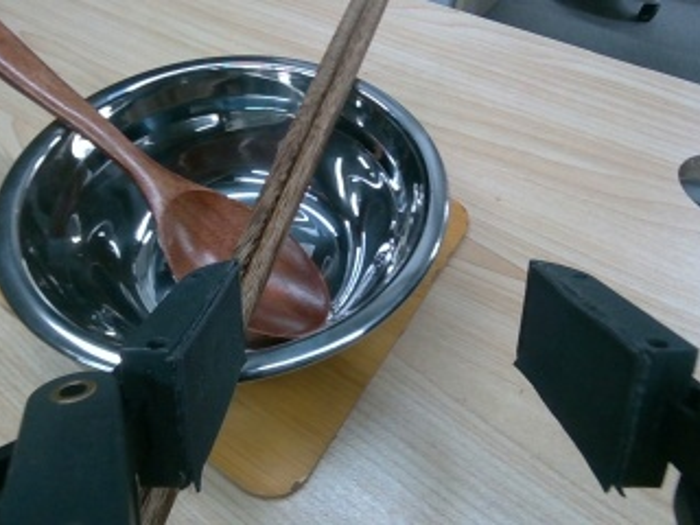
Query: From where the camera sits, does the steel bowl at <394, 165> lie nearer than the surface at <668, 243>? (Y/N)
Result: Y
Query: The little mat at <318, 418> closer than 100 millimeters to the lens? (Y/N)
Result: N
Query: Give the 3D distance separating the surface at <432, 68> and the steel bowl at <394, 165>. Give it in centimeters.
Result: They're about 14.0 centimeters apart.
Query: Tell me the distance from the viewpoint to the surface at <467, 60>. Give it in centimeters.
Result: 28.2 centimeters from the camera.
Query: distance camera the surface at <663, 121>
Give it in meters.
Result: 0.254 meters or so.
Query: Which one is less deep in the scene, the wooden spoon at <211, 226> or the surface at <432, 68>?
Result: The wooden spoon at <211, 226>, I think.
